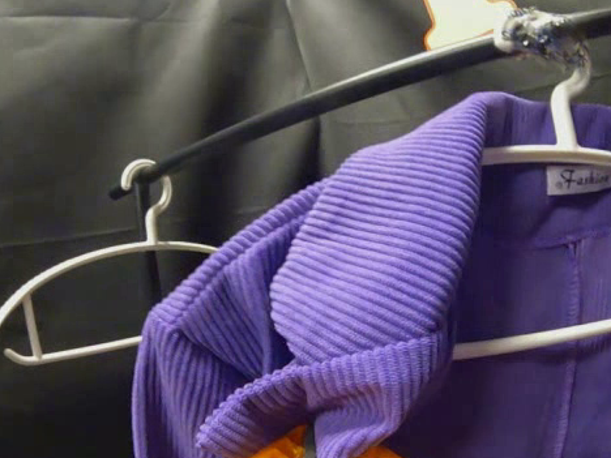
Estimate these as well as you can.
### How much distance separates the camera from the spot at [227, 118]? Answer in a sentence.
The distance from the camera to the spot at [227, 118] is 624 mm.

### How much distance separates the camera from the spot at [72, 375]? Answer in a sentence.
The distance from the camera to the spot at [72, 375] is 409 mm.

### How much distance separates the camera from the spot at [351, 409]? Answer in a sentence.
The distance from the camera to the spot at [351, 409] is 112 mm.

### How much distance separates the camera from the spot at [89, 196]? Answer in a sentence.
The distance from the camera to the spot at [89, 196] is 470 mm.

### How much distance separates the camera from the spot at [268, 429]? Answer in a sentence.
The distance from the camera to the spot at [268, 429] is 119 mm.

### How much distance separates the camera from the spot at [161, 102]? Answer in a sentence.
The distance from the camera to the spot at [161, 102] is 560 mm.

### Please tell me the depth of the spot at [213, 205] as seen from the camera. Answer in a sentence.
The spot at [213, 205] sits 578 mm from the camera.

